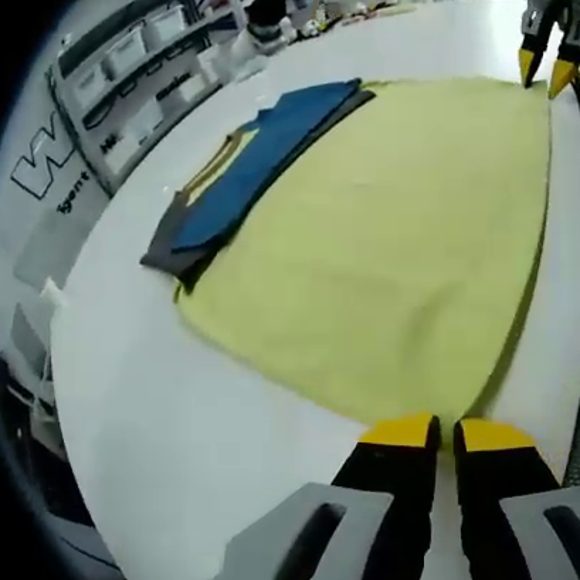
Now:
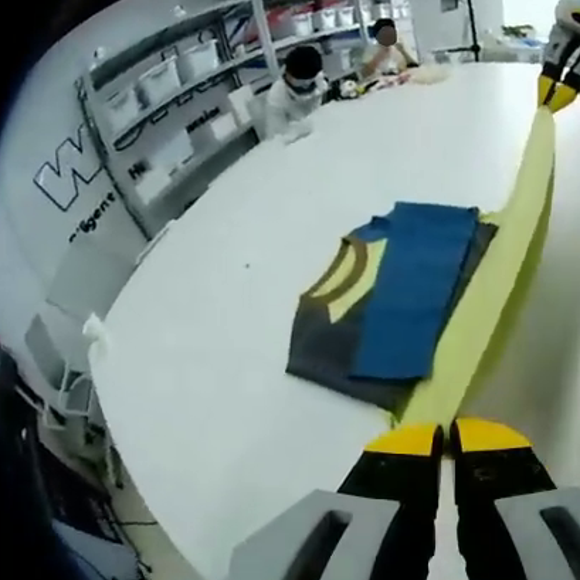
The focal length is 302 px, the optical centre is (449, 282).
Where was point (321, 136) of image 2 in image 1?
[273, 67]
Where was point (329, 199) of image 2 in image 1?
[257, 106]
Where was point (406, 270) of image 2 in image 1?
[303, 140]
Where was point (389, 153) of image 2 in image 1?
[331, 61]
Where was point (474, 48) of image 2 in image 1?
out of view
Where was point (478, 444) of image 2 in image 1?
on the gripper
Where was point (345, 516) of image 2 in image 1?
on the gripper
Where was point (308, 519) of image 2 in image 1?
on the gripper
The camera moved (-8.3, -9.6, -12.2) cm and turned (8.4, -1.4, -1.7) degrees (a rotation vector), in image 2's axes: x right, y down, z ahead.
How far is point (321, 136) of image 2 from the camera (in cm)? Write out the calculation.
In image 1: (273, 67)
Lens distortion: too large to triangulate
Depth by eye ≈ 86.4 cm
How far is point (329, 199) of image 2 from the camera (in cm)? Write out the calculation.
In image 1: (257, 106)
Lens distortion: too large to triangulate
Depth by eye ≈ 56.7 cm
